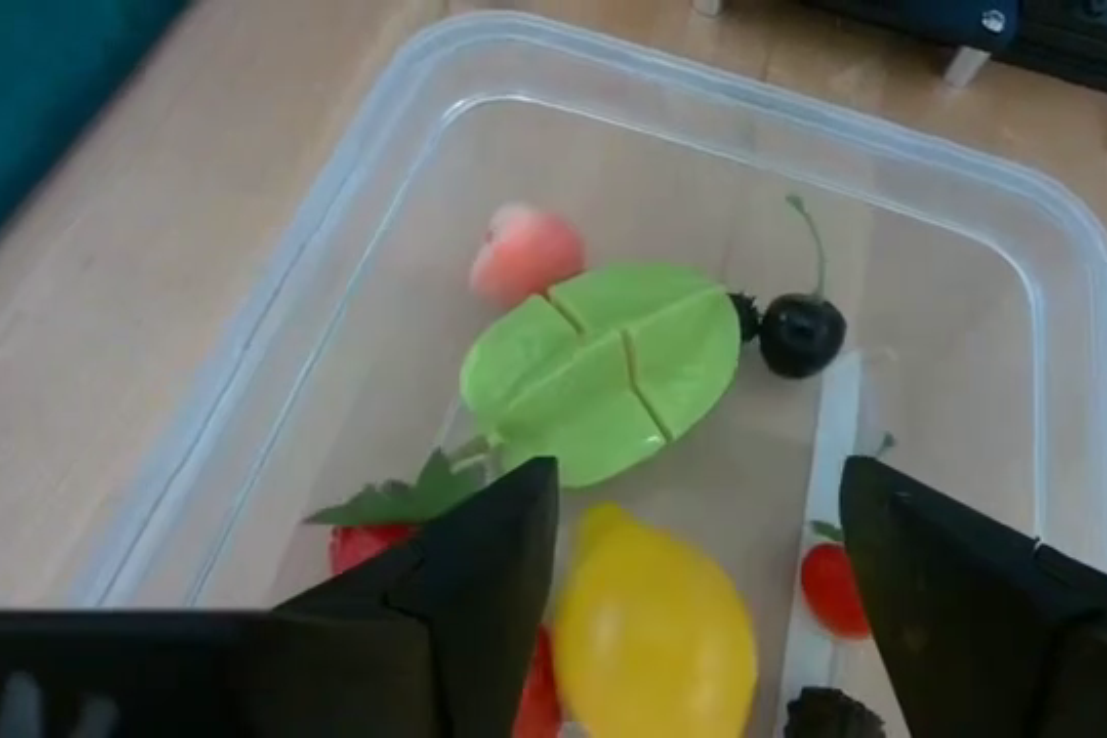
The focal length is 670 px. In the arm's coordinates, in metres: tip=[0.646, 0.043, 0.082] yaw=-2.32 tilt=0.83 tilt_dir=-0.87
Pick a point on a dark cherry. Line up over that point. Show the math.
Dark cherry: pixel (804, 335)
Spot straight below the gripper: (666, 546)
Offset right in the image ~ 0.041 m
Offset up in the image ~ 0.061 m
Image right, in the arm's axes = (cos(yaw), sin(yaw)) = (cos(-2.32), sin(-2.32)) = (-0.681, -0.732)
Image up, in the arm's axes = (-sin(yaw), cos(yaw)) = (0.732, -0.681)
Move = offset right * image right + offset up * image up = 0.041 * (-0.681, -0.732) + 0.061 * (0.732, -0.681) = (0.017, -0.072) m
Goal = tip + move = (0.646, 0.043) + (0.017, -0.072) = (0.663, -0.029) m
Length of the move = sqrt(0.017**2 + (-0.072)**2) = 0.074 m
Lined up to begin with (within 0.02 m)? 0.074 >= 0.02, so no
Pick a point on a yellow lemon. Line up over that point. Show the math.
Yellow lemon: pixel (648, 628)
Spot straight below the gripper: (666, 546)
Offset right in the image ~ -0.004 m
Offset up in the image ~ -0.018 m
Image right, in the arm's axes = (cos(yaw), sin(yaw)) = (cos(-2.32), sin(-2.32)) = (-0.681, -0.732)
Image up, in the arm's axes = (-sin(yaw), cos(yaw)) = (0.732, -0.681)
Move = offset right * image right + offset up * image up = -0.004 * (-0.681, -0.732) + (-0.018) * (0.732, -0.681) = (-0.010, 0.015) m
Goal = tip + move = (0.646, 0.043) + (-0.010, 0.015) = (0.636, 0.058) m
Length of the move = sqrt((-0.010)**2 + 0.015**2) = 0.018 m
Lined up to begin with (within 0.02 m)? 0.018 < 0.02, so yes
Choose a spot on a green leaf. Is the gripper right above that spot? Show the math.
Green leaf: pixel (595, 370)
Spot straight below the gripper: (666, 546)
Offset right in the image ~ -0.018 m
Offset up in the image ~ 0.035 m
Image right, in the arm's axes = (cos(yaw), sin(yaw)) = (cos(-2.32), sin(-2.32)) = (-0.681, -0.732)
Image up, in the arm's axes = (-sin(yaw), cos(yaw)) = (0.732, -0.681)
Move = offset right * image right + offset up * image up = -0.018 * (-0.681, -0.732) + 0.035 * (0.732, -0.681) = (0.038, -0.011) m
Goal = tip + move = (0.646, 0.043) + (0.038, -0.011) = (0.684, 0.032) m
Length of the move = sqrt(0.038**2 + (-0.011)**2) = 0.040 m
Lined up (within 0.02 m)? 0.040 >= 0.02, so no
